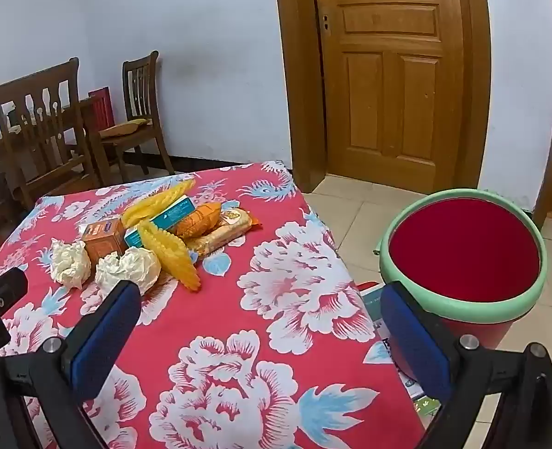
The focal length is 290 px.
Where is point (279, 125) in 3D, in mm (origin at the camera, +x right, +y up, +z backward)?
(20, 531, -1469)

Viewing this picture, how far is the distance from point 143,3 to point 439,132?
2.087 meters

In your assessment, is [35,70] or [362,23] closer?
[362,23]

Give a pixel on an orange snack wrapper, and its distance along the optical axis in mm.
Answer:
(219, 224), 331 mm

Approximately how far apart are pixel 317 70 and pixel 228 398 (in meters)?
1.565

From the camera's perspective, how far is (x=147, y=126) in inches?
68.05

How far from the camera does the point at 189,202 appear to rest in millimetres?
313

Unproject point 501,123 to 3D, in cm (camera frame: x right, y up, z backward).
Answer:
(98.2, 40.4, -87.4)

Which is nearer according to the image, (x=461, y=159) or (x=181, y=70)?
(x=461, y=159)

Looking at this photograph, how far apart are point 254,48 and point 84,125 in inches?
38.27

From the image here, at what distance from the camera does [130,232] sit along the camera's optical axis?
29.3cm

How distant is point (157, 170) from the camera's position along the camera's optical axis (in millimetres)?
2095

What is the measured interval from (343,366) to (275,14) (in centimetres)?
145.5

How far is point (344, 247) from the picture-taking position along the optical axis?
1179 millimetres

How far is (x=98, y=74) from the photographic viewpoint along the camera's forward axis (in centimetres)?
196.9

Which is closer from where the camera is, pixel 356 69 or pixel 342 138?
pixel 356 69

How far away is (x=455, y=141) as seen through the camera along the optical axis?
121.0cm

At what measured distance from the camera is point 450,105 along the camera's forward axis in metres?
1.133
